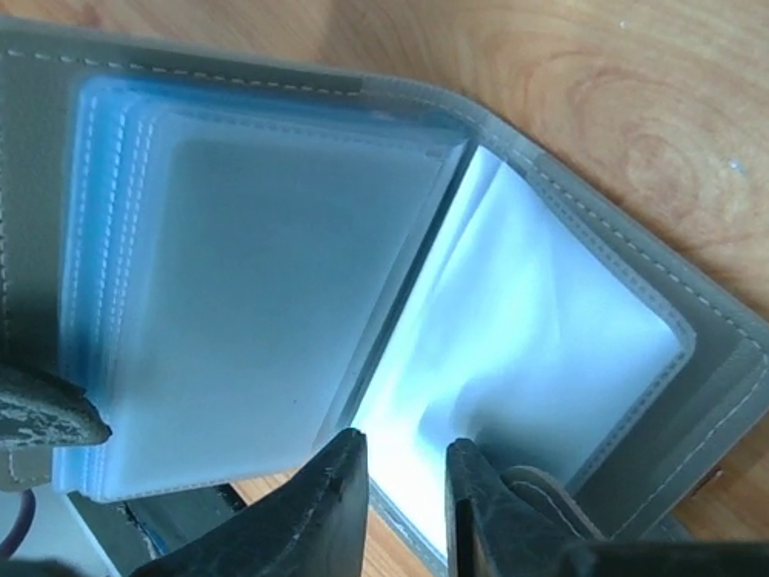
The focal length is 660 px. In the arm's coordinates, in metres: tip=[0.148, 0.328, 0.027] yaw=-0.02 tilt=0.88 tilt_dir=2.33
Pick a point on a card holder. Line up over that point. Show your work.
Card holder: at (508, 323)
Spot straight below the gripper: (434, 432)
Error right in the image: about 0.021 m
Error up in the image: about 0.029 m
Image right, in the arm's axes = (cos(yaw), sin(yaw)) = (cos(-0.02), sin(-0.02)) = (1.000, -0.020)
Image up, in the arm's axes = (-sin(yaw), cos(yaw)) = (0.020, 1.000)
Move = error right * image right + error up * image up = 0.021 * (1.000, -0.020) + 0.029 * (0.020, 1.000) = (0.022, 0.029) m
New position = tip + move = (0.148, 0.328) + (0.022, 0.029) = (0.170, 0.357) m
Length of the move = sqrt(0.022^2 + 0.029^2) = 0.036 m
Lined up to begin with (within 0.02 m)? 0.036 >= 0.02, so no
